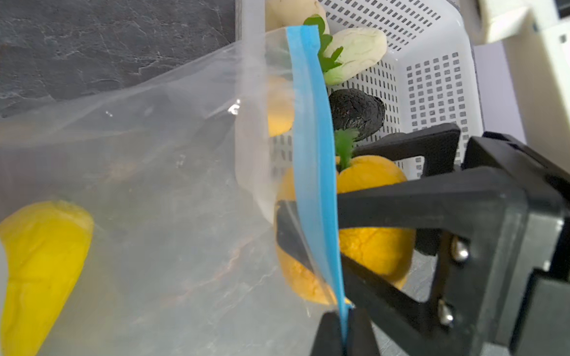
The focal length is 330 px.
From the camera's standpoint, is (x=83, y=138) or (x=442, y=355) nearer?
(x=442, y=355)

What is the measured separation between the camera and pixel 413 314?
11.2 cm

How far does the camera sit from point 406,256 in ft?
0.407

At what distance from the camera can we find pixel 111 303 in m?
0.261

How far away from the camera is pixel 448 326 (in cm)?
10.1

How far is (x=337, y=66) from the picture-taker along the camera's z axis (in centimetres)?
33.7

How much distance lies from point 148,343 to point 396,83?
1.379ft

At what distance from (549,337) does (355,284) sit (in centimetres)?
5.9

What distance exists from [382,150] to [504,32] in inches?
2.99

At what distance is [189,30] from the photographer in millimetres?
308

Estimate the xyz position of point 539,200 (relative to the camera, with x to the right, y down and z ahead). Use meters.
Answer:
(0.069, 0.006, 0.080)

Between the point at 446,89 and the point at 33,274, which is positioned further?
the point at 446,89

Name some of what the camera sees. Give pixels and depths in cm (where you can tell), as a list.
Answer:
- zipper [315, 139]
- bag [147, 169]: 27.9 cm

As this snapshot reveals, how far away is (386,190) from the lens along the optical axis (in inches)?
4.19

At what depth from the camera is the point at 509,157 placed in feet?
0.364

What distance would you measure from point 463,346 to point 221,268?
0.235m

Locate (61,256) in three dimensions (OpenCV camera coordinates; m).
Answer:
(-0.111, 0.036, 0.193)

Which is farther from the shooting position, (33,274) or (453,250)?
(33,274)
